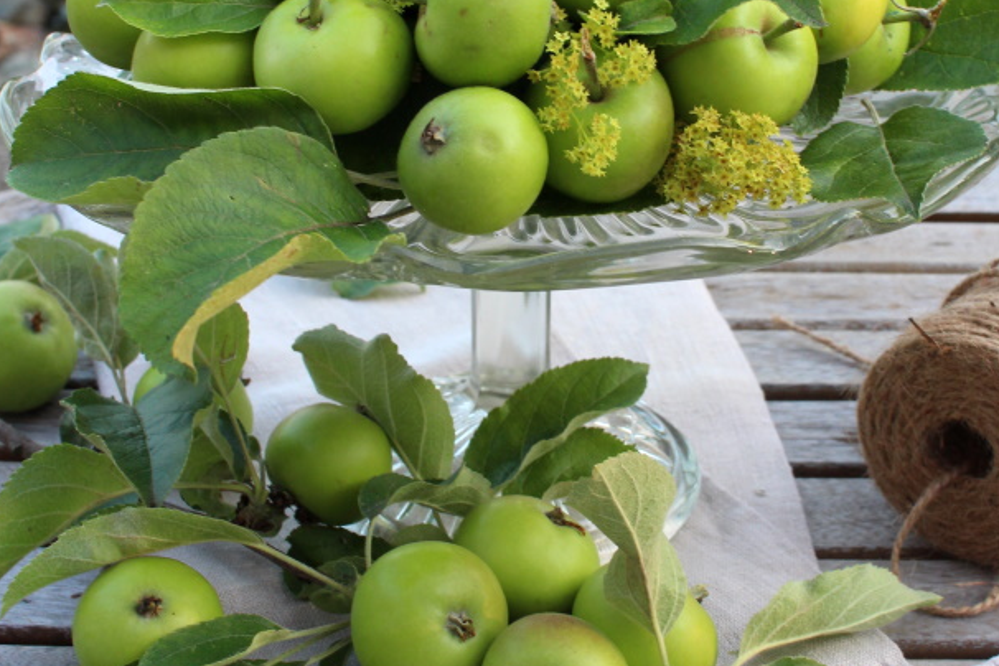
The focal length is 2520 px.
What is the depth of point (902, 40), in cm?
83.2
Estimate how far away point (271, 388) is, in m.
0.918
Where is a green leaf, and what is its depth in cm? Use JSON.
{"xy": [136, 132], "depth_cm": 71.1}
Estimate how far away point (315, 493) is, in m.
0.786
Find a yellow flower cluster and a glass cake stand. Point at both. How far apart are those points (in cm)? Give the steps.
Yellow flower cluster: at (589, 84), depth ≈ 71.7 cm
Glass cake stand: at (600, 254), depth ≈ 71.9 cm
Offset across the image ≈ 4.9 cm
Depth offset = 71.9 - 71.7 = 0.2 cm
Total distance = √(offset across the image² + depth offset²) = √(4.9² + 0.2²) = 4.9 cm
